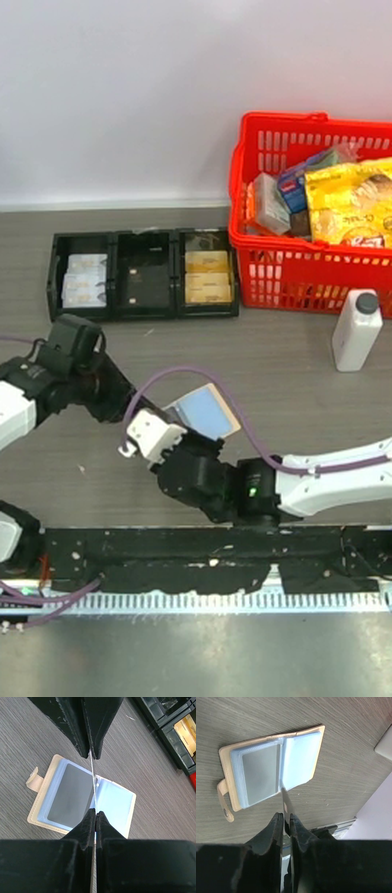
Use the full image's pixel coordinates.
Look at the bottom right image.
Question: At what distance from the camera does the point at (360, 772) appear? Tell me briefly.
Answer: Depth: 18 in.

Question: I want to know how far the point at (289, 723) is from the grey card @ (260, 772). Tell me briefly.
Answer: roughly 3 in

Question: The point at (288, 792) from the point at (230, 832), distance? Tell me briefly.
Answer: 5 in or so.

Question: Identify whichever of the point at (223, 730) and the grey card @ (260, 772) lies farther from the camera. Tell me briefly.
Answer: Farther: the grey card @ (260, 772)

Question: Camera-to-point at (348, 786) range? Tell me briefly.
Answer: Maybe 18 in.

Question: The point at (288, 792) — depth? Tell me briefly.
Answer: I'd estimate 12 in.

Question: Give the 3D distance separating the point at (289, 775) and the point at (360, 772). Tell me briefly.
Answer: approx 11 in

Question: Work out which of the point at (289, 723) and the point at (289, 775) is closer to the camera. Tell me briefly.
Answer: The point at (289, 723) is closer.

